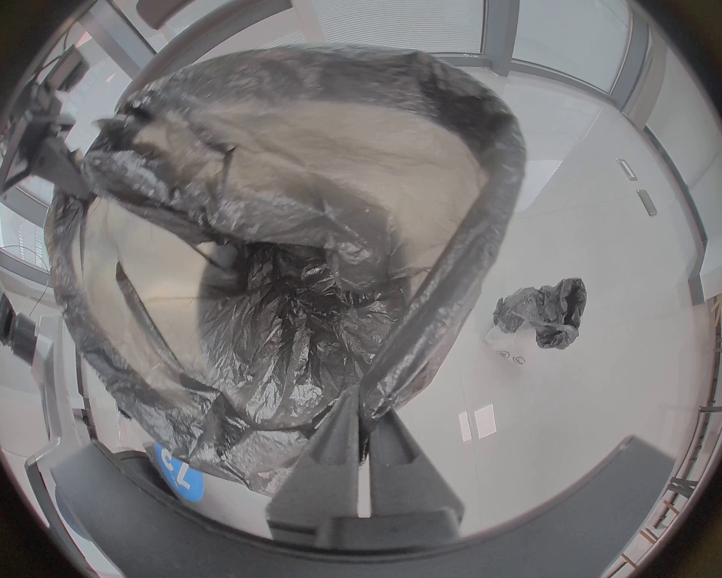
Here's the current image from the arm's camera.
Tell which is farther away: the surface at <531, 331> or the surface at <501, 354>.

The surface at <501, 354>.

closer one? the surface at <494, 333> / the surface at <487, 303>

The surface at <494, 333>.

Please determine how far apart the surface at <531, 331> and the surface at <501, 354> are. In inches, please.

3.4 inches.

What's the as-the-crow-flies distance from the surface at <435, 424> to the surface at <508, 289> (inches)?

11.5 inches.

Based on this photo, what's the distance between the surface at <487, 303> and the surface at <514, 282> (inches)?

3.1 inches.

